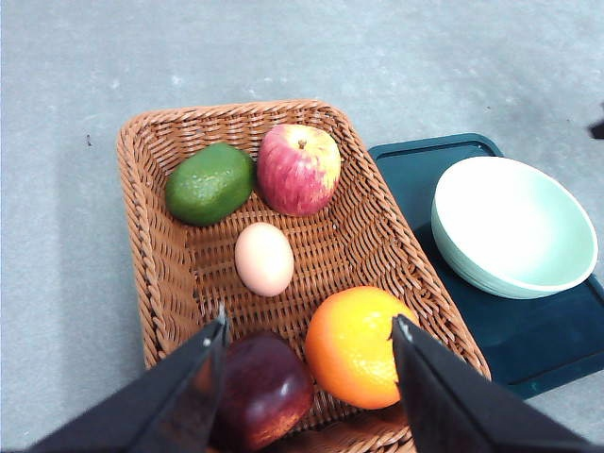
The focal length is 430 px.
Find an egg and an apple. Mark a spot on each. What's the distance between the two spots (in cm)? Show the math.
Egg: at (262, 250), depth ≈ 31.4 cm
Apple: at (298, 156), depth ≈ 33.4 cm
Offset in the image plane ≈ 7.7 cm
Depth offset = 33.4 − 31.4 = 2.0 cm
Distance = √(offset in the image plane² + depth offset²) = √(7.7² + 2.0²) = 8.0 cm
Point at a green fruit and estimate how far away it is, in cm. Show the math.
Location: (210, 184)
Edges: (170, 212), (251, 158)
Size in the image = √((251 − 170)² + (212 − 158)²) = 97 px
Actual size ≈ 7.9 cm
Distance from the camera = focal length × actual size ÷ size in the image = 430 × 7.9 ÷ 97 = 35.0 cm
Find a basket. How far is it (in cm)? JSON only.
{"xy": [360, 241], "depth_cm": 36.0}
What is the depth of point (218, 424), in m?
0.238
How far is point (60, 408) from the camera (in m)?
0.280
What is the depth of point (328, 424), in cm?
29.0
